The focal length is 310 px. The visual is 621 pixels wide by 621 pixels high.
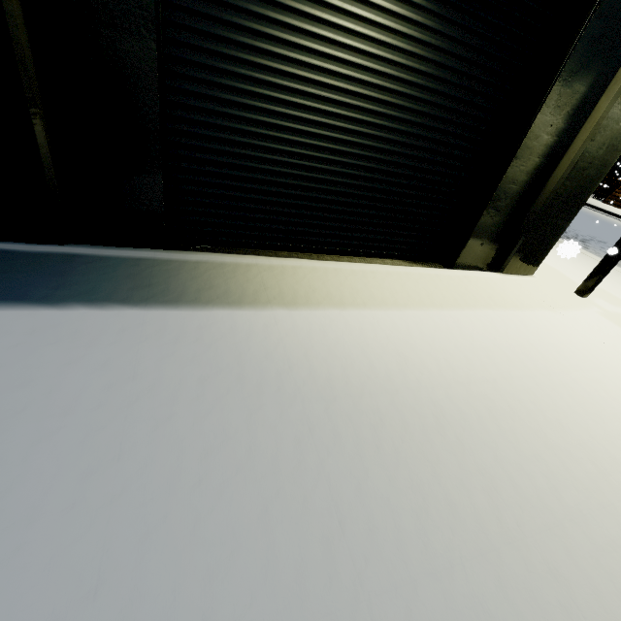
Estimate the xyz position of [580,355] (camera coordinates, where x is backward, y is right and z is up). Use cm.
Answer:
(-422, 368, -61)

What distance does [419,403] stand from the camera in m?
2.83

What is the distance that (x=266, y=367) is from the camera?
2.76m

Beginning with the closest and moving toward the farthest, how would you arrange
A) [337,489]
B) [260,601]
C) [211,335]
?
1. [260,601]
2. [337,489]
3. [211,335]

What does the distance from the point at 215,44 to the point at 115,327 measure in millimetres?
3114

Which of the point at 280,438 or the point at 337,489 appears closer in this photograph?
the point at 337,489

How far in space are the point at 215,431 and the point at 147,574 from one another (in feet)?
2.66

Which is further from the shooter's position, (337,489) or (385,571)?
(337,489)

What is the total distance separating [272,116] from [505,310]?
434 cm

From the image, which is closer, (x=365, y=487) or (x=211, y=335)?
(x=365, y=487)

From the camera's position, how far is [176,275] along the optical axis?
3.59 meters

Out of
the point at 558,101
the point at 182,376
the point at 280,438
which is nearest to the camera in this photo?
the point at 280,438

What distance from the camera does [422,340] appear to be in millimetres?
3660

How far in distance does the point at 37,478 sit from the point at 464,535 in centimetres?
256

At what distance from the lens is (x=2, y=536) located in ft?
4.96

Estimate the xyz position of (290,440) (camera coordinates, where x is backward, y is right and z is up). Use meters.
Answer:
(-2.25, -0.14, -0.94)

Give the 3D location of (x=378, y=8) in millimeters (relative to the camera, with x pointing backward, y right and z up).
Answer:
(-3508, 773, 3415)

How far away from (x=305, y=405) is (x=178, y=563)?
125 cm

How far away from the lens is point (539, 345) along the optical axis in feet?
13.7

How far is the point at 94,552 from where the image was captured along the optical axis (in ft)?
5.03

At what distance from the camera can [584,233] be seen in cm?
1355

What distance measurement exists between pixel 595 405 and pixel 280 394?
3.50m

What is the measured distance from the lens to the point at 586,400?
3.44m
